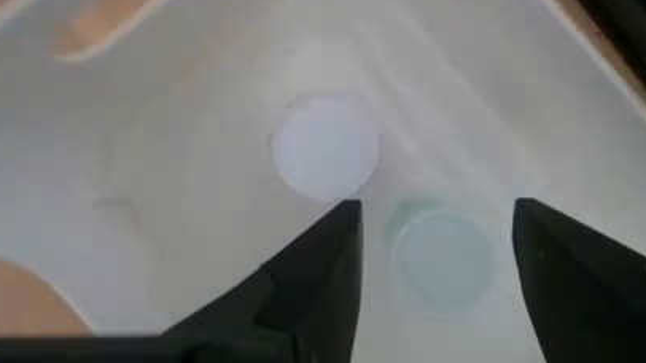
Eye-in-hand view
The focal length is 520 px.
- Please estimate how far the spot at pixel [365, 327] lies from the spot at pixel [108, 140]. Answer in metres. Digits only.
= 0.114
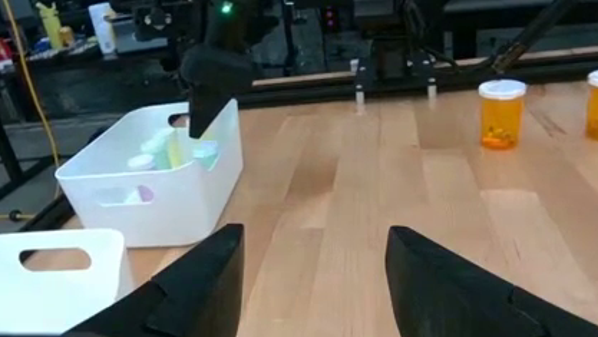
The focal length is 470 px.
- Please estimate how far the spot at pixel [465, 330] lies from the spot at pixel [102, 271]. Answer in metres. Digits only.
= 0.300
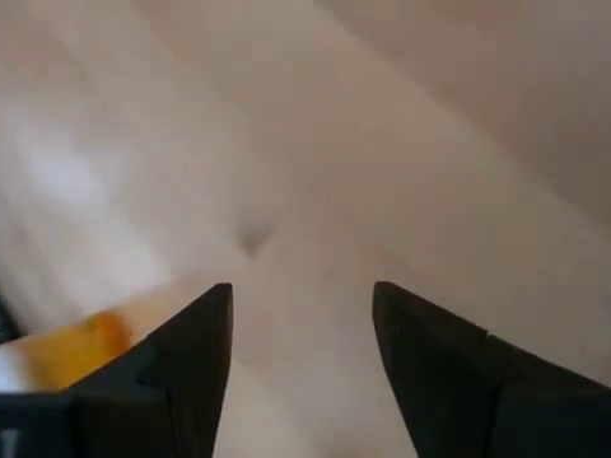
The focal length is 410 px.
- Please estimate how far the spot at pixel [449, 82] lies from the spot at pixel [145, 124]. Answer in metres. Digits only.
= 0.139
